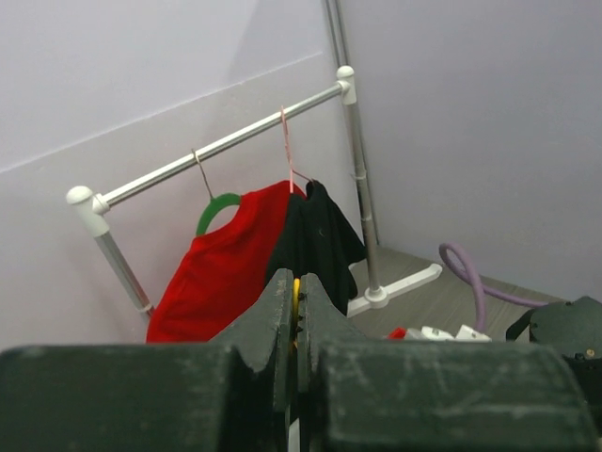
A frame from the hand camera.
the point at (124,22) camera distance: 67.7 cm
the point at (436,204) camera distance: 103.7 cm
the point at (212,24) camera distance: 78.8 cm
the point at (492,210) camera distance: 93.7 cm
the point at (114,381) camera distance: 3.3 cm
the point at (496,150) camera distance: 86.2 cm
